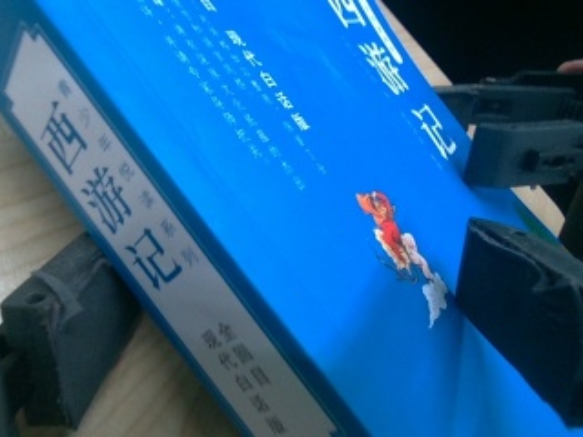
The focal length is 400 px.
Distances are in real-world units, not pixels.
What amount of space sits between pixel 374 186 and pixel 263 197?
0.122 feet

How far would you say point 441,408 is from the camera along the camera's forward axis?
0.082 metres

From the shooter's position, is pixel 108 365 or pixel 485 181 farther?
pixel 485 181

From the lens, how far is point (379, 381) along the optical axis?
2.54 inches

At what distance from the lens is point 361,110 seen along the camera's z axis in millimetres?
112

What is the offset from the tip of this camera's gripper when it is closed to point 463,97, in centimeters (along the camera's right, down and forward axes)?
(8.9, -7.0, 9.8)

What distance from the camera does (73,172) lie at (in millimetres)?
62

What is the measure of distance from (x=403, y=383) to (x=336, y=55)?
0.312 ft

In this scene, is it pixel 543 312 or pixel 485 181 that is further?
pixel 485 181

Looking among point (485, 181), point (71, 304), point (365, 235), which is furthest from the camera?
point (485, 181)

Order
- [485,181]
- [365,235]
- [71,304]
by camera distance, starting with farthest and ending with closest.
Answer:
[485,181] → [365,235] → [71,304]

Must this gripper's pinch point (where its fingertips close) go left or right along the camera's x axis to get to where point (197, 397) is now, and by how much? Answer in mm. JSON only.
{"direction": "left", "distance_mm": 23}

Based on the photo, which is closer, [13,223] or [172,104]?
[172,104]

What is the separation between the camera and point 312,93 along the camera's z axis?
97mm

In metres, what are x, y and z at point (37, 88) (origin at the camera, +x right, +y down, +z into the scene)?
(-0.040, -0.021, 0.059)

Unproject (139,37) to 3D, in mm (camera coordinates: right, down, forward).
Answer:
(-26, -31, 65)

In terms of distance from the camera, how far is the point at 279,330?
0.064m

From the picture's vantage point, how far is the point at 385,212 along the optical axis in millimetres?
92

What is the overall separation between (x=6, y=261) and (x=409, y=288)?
3.43 inches

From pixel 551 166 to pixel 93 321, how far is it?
16.1 centimetres

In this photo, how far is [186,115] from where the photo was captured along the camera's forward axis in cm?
6.4

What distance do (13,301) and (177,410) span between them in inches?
2.05

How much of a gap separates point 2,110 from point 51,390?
0.157 feet

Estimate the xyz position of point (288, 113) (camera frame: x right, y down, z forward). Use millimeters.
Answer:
(-1, -22, 85)

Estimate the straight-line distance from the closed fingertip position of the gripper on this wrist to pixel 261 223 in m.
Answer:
0.051

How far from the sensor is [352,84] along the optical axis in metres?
0.119

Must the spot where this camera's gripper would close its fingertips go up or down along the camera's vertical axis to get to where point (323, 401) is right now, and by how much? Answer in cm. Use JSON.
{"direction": "down", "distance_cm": 2.1}
